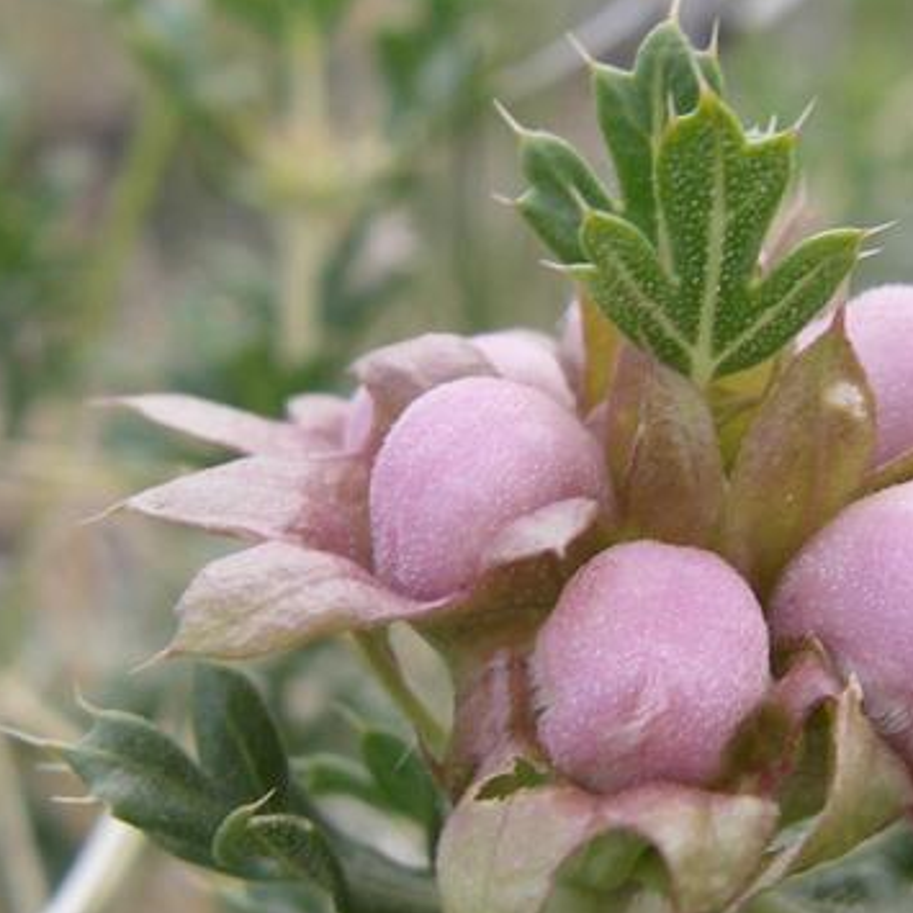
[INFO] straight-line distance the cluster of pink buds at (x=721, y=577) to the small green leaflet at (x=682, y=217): 1.5 cm.
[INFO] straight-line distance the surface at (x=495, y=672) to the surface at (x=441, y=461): 0.9 cm.
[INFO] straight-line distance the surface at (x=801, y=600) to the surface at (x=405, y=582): 1.6 cm.
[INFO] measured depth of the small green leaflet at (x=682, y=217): 13.1 cm.
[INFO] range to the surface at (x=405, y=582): 13.2 cm.
